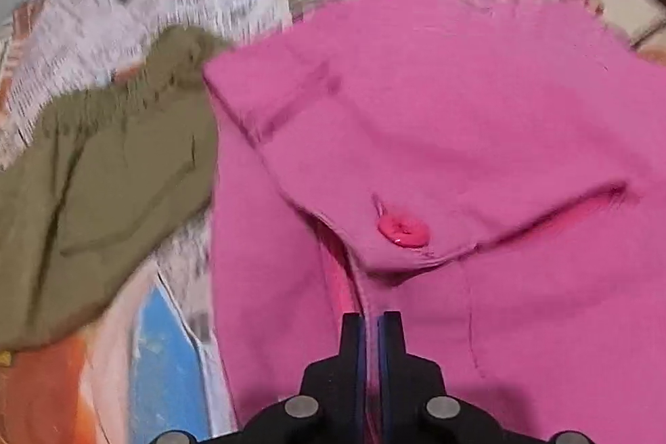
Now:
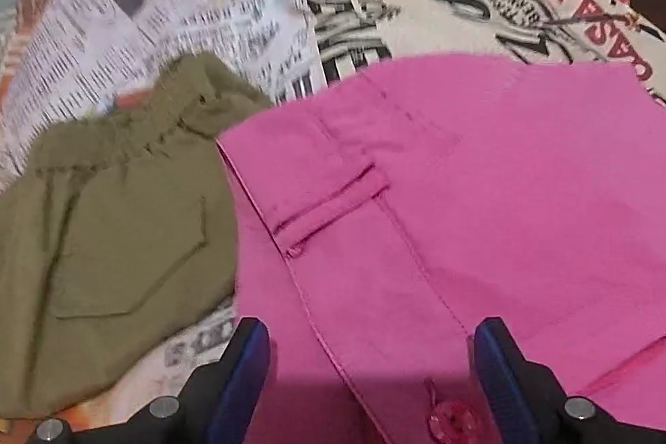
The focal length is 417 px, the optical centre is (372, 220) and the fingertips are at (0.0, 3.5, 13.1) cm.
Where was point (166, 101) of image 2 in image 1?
[159, 64]
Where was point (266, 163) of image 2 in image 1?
[242, 82]
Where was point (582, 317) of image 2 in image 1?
[520, 169]
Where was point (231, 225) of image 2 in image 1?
[216, 147]
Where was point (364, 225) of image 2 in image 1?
[321, 111]
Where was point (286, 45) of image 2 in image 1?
[263, 11]
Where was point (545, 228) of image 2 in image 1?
[479, 106]
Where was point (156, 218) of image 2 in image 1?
[152, 156]
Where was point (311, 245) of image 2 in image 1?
[277, 132]
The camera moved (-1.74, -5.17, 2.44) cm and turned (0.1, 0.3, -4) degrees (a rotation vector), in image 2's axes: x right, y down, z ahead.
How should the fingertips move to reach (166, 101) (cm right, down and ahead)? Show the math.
Same point in image 1: (159, 64)
Lens distortion: too large to triangulate
Depth by eye ≈ 25.8 cm
Right of the camera ≈ -14.5 cm
Down from the camera ≈ -8.4 cm
Offset = (right, down, depth) − fingertips = (-14.5, -8.4, 25.8) − (0.0, 3.5, 13.1) = (-14.5, -11.9, 12.7) cm
If I closed now, would that point be between the fingertips? no
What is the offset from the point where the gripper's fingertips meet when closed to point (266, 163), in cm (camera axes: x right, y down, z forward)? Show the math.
Same point in image 1: (242, 82)
Lens distortion: too large to triangulate
Depth by eye ≈ 17.1 cm
Right of the camera ≈ -4.5 cm
Down from the camera ≈ -2.4 cm
Offset = (right, down, depth) − fingertips = (-4.5, -2.4, 17.1) − (0.0, 3.5, 13.1) = (-4.5, -5.9, 4.0) cm
If I closed now, would that point be between the fingertips? no
